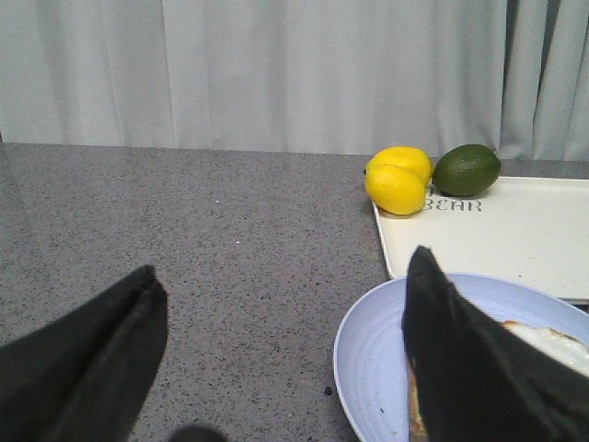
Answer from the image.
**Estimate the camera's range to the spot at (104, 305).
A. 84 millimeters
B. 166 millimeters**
A. 84 millimeters

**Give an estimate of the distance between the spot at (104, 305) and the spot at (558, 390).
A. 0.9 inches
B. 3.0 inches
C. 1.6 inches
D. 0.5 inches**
B. 3.0 inches

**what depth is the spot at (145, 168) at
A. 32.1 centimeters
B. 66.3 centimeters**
B. 66.3 centimeters

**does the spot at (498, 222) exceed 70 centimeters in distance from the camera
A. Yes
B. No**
B. No

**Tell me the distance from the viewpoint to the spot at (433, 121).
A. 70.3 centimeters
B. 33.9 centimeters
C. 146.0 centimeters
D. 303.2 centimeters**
A. 70.3 centimeters

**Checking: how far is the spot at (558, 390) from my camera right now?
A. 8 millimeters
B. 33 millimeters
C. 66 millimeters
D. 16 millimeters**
C. 66 millimeters

